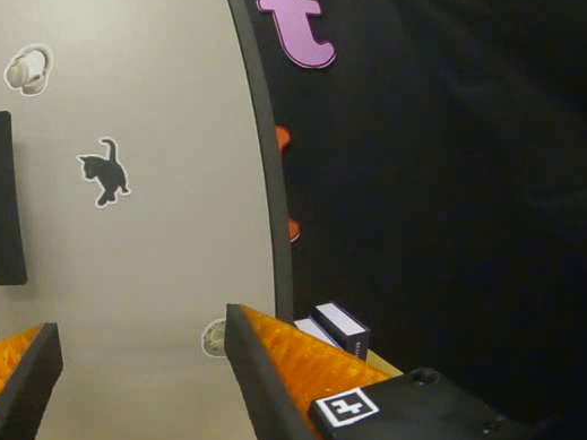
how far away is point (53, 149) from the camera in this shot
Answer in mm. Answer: Point (53, 149) sits about 240 mm away.
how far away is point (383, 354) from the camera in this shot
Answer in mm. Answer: Point (383, 354) sits about 957 mm away.
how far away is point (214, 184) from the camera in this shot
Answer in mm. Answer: Point (214, 184) sits about 286 mm away.
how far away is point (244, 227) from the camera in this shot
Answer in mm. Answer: Point (244, 227) sits about 299 mm away.
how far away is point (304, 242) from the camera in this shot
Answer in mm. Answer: Point (304, 242) sits about 835 mm away.
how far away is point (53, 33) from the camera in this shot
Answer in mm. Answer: Point (53, 33) sits about 226 mm away.
